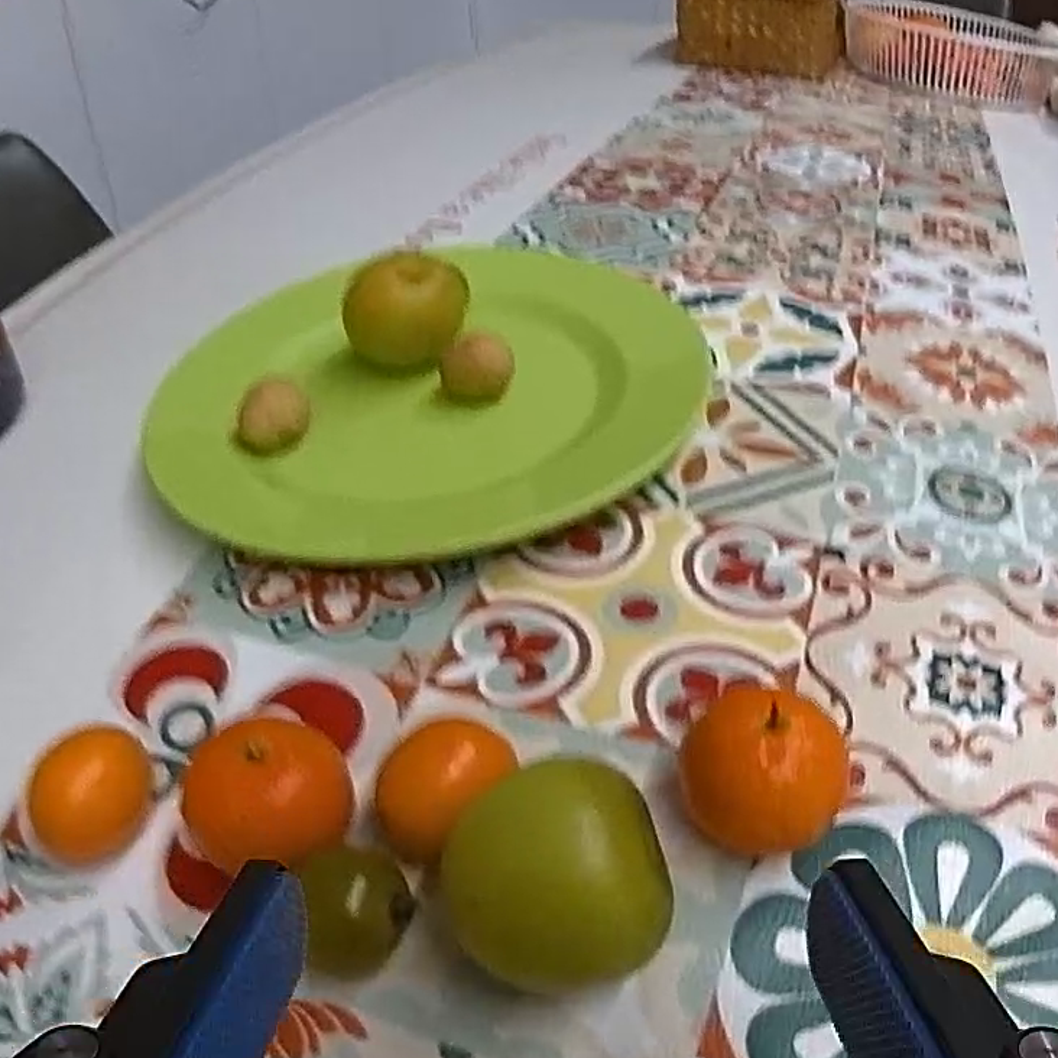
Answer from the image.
Swinging the camera left or right would put the pink basket at <943, 48> farther from the centre of view. Which is it?
Left
Going sideways from the right border of the picture to the big green apple at <555, 872>, would the path cross the small green fruit at <353, 908>'s horizontal position?
No
Suppose a sheet of paper hides the photo's right half. Would most of the wicker box at <758, 22> be hidden?
Yes
Would the pink basket at <943, 48> have to move leftward in the picture to reach its centre?
Yes
